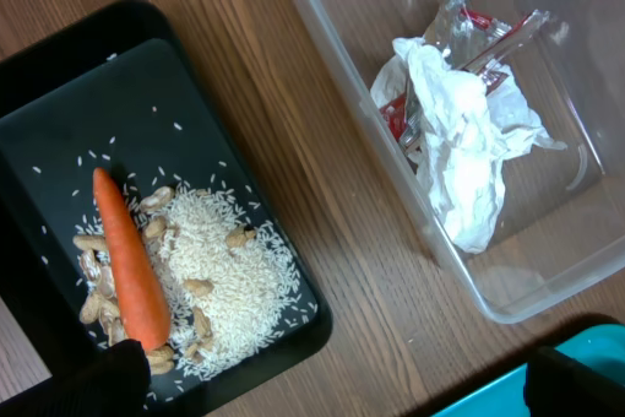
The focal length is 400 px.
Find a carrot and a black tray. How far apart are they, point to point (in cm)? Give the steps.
Carrot: pixel (145, 313), depth ≈ 28.1 cm
Black tray: pixel (65, 97), depth ≈ 29.2 cm
Gap across the image ≈ 17.0 cm
Depth gap = 29.2 − 28.1 = 1.1 cm
Straight-line distance = √(gap across the image² + depth gap²) = √(17.0² + 1.1²) = 17.0 cm
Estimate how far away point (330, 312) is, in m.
0.316
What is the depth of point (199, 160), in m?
0.302
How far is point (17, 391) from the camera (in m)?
0.303
